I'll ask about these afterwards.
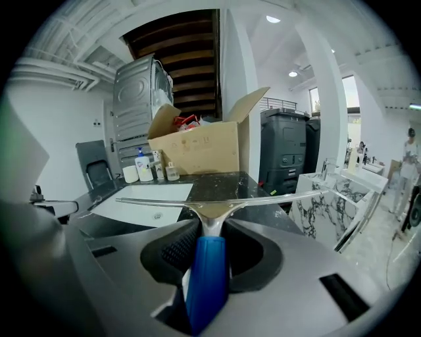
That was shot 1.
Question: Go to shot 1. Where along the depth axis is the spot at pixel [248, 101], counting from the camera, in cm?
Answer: 54cm

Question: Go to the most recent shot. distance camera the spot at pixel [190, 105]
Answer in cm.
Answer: 208cm

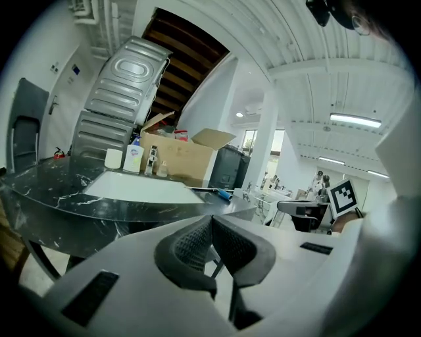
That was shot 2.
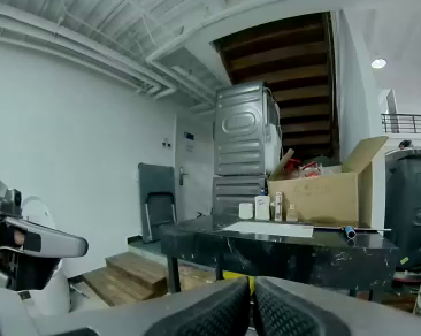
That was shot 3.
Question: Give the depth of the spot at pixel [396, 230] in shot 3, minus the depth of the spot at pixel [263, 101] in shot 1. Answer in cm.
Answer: -249cm

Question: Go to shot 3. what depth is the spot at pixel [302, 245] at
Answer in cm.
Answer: 49cm

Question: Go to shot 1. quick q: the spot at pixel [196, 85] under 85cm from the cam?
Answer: no

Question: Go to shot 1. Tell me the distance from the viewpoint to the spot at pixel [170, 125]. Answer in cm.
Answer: 84cm

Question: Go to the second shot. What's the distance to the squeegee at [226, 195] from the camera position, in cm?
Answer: 53cm

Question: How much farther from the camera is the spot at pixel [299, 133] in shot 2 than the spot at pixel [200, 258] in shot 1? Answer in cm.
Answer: 268cm

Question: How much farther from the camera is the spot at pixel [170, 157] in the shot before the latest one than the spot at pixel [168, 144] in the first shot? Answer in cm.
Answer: 13cm

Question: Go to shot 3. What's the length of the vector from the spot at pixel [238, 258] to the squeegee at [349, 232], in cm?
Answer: 45cm

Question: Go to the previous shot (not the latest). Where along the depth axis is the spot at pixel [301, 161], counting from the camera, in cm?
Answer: 480cm

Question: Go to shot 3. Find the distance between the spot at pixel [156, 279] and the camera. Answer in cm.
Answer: 165cm

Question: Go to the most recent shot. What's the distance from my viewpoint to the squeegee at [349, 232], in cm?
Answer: 48cm

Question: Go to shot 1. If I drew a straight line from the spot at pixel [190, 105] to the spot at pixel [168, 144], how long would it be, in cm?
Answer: 208cm

